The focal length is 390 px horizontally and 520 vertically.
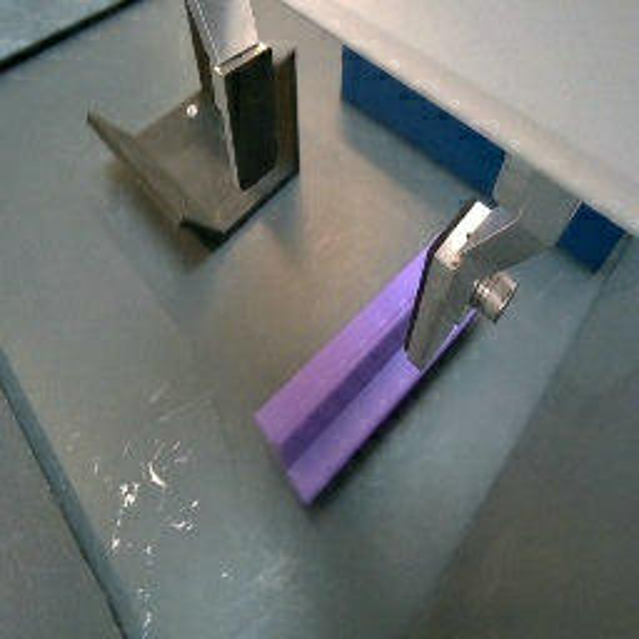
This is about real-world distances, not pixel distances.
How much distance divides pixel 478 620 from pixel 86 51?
1.572ft

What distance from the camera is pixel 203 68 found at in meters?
0.328

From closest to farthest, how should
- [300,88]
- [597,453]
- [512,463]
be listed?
[597,453]
[512,463]
[300,88]

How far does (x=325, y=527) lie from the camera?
0.647 feet

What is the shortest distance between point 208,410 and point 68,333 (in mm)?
106

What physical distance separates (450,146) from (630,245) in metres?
0.130

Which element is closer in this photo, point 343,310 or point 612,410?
point 612,410

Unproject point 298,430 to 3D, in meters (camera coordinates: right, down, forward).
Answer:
(-0.006, 0.039, 0.180)

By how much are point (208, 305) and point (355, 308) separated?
0.317 feet

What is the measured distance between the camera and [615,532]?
14.7 cm

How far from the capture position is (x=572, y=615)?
0.137 metres

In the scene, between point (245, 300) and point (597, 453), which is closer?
point (597, 453)

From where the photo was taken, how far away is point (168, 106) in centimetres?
34.9

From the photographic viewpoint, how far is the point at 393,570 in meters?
0.188

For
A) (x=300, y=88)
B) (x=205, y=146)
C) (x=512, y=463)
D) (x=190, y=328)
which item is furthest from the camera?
(x=300, y=88)

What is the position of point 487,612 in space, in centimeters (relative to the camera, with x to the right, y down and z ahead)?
(7.1, 8.9, 15.6)

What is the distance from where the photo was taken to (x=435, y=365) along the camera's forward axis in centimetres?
23.5

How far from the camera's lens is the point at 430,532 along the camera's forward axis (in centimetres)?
19.5

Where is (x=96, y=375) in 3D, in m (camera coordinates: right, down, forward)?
(-0.132, 0.026, 0.236)

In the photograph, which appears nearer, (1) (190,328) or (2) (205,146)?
(1) (190,328)

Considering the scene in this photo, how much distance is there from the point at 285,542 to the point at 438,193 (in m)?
0.216

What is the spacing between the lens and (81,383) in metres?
0.234

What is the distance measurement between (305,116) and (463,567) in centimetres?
28.3
